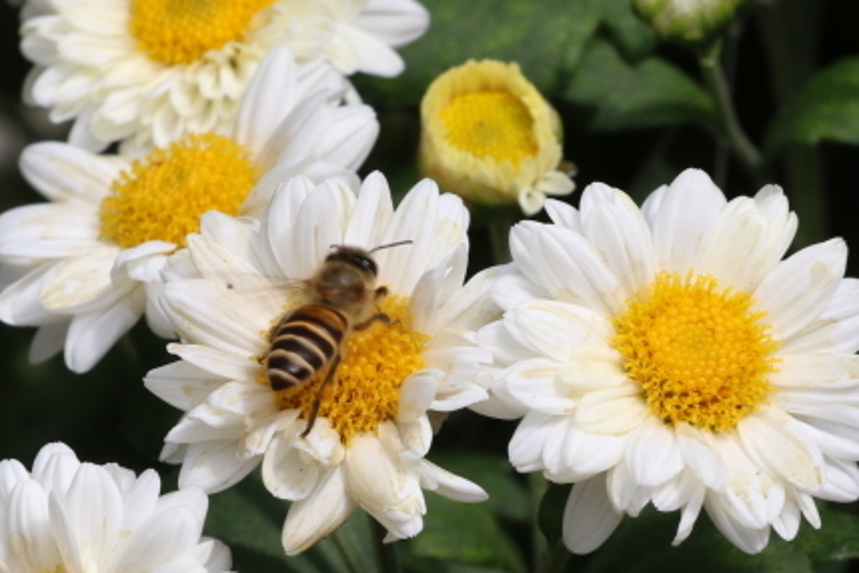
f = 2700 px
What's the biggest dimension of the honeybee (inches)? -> About 0.6 inches
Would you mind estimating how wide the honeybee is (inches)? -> About 0.2 inches
